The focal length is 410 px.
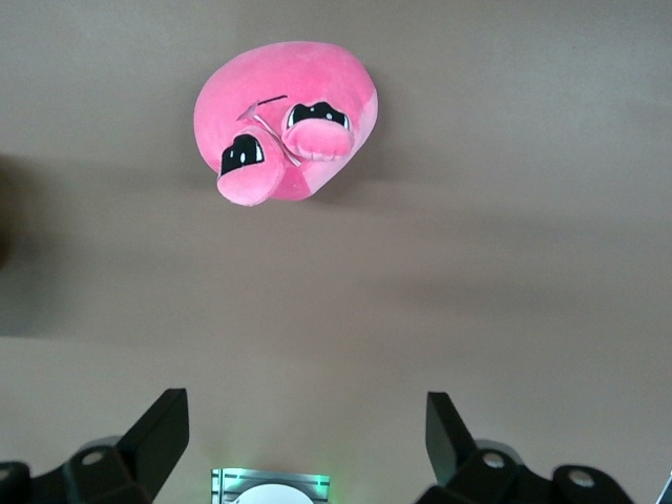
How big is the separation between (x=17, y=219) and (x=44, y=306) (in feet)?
0.407

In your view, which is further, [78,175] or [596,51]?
[78,175]

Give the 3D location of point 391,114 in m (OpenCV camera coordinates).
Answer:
(0.063, -0.166, 0.486)

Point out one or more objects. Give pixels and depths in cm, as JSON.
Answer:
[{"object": "toy", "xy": [284, 122], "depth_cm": 31.7}]

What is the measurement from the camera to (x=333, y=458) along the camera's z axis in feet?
2.180

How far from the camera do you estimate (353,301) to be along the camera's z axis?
1.866 ft

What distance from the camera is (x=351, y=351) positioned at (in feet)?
1.953

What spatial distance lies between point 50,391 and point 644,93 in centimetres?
90.5

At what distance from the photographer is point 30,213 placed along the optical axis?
0.517m

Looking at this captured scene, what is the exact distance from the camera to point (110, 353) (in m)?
0.589

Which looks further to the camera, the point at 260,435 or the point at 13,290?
the point at 260,435

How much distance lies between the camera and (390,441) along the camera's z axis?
0.655 metres

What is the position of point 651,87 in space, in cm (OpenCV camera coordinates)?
(37.4, -19.8, 48.1)

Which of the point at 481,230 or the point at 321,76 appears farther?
the point at 481,230

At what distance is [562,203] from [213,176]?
44.9cm

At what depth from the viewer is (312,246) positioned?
54.0 centimetres

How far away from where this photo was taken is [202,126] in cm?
38.8

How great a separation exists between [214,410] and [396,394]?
0.282 metres
